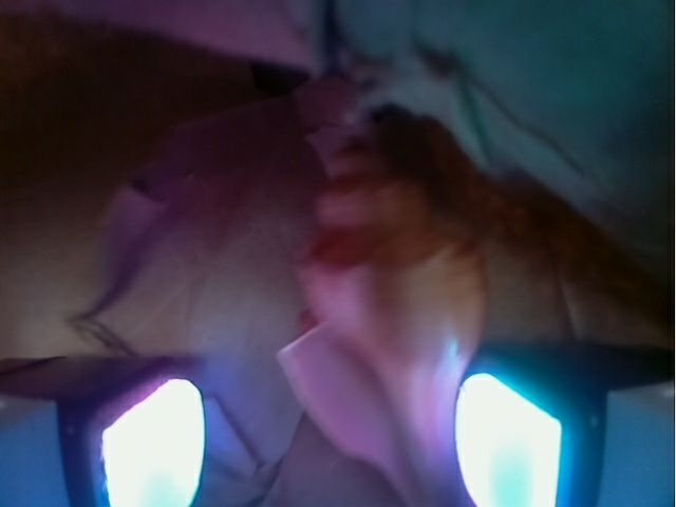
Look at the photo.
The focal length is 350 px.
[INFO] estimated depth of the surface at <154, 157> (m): 0.07
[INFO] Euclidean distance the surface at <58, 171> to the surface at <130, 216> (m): 0.02
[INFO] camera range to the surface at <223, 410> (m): 0.07
